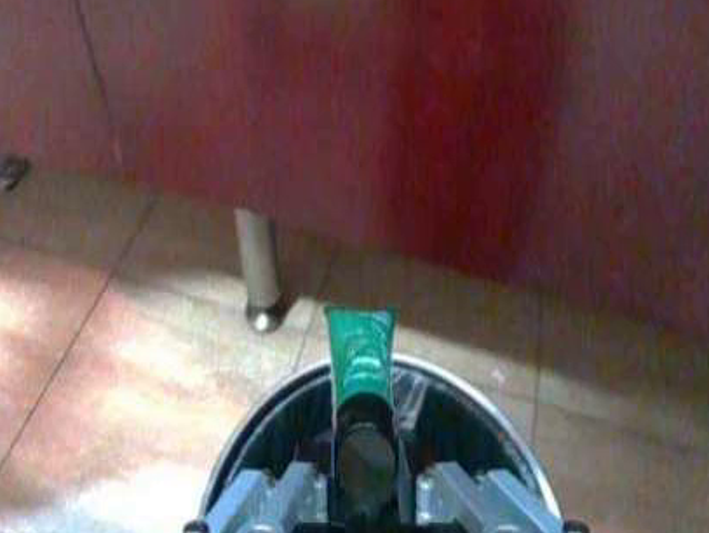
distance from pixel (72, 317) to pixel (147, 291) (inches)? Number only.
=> 4.3
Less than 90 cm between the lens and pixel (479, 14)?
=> yep
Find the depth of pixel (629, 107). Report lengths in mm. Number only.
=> 447
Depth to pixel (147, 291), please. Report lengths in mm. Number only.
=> 842
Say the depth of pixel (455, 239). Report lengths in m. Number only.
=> 0.571
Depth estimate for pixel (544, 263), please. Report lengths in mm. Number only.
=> 557
